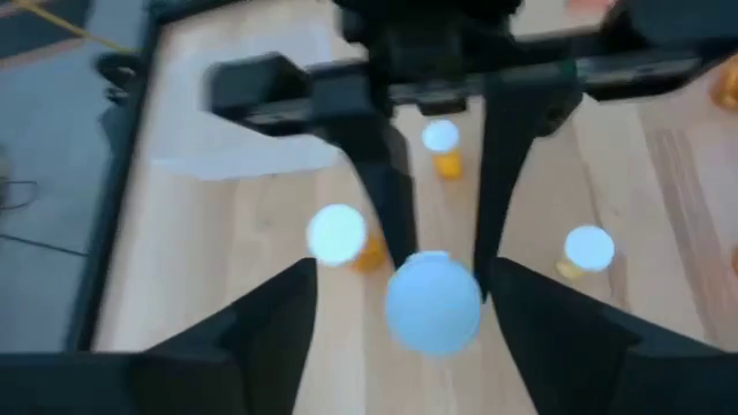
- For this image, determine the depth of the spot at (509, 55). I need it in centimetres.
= 13
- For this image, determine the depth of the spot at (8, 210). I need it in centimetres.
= 187
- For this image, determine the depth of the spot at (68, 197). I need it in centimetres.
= 176
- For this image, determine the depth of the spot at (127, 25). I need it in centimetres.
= 204
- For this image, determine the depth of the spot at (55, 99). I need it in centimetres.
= 204
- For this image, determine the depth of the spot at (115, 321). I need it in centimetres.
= 39
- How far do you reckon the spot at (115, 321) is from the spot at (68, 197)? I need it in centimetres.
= 182
